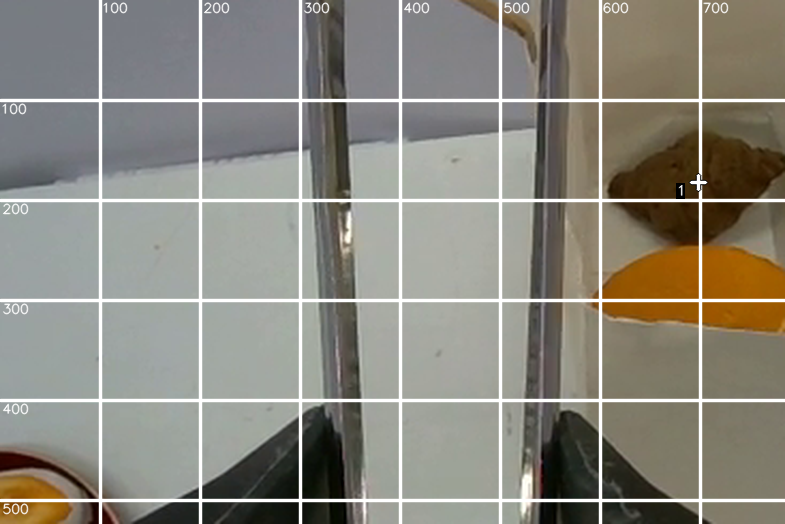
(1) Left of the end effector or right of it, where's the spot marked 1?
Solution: right
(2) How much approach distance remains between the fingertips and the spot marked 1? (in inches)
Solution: 12.5
